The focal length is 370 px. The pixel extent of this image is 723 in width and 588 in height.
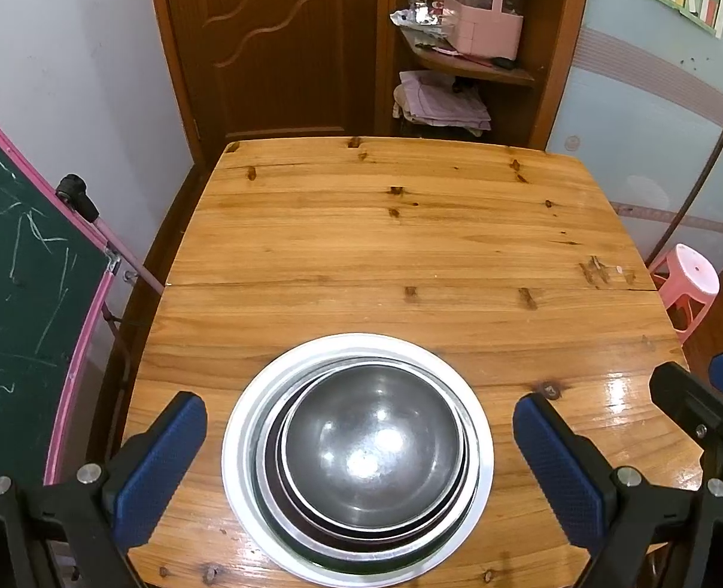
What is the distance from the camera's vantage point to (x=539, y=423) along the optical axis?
0.087 meters

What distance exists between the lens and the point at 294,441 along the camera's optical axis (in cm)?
21.7

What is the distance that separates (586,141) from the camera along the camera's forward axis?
0.835 m

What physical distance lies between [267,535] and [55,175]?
3.242 feet

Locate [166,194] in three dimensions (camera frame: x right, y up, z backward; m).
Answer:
(-0.809, 0.412, -1.341)

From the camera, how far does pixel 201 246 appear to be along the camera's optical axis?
443 millimetres

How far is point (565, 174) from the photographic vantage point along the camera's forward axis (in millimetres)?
561

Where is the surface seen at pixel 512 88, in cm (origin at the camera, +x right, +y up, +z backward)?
(43.9, 59.5, -88.4)

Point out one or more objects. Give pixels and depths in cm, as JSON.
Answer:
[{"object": "round stainless-steel bowl", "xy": [373, 446], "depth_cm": 21.7}, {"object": "glossy knotted pine worktop", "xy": [400, 238], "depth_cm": 45.2}, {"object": "flat white round plate", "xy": [251, 424], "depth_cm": 29.5}, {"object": "brown panelled door", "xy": [268, 5], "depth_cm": 102.8}]

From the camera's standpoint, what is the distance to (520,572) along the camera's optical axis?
0.227 meters

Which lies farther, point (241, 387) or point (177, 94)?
point (177, 94)

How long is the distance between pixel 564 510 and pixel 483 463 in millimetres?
232

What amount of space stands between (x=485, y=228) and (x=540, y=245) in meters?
0.081

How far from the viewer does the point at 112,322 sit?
840mm

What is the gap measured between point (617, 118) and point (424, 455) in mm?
1050

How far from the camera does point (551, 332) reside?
1.219 feet

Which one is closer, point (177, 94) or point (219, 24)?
point (219, 24)

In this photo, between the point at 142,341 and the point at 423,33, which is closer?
the point at 423,33
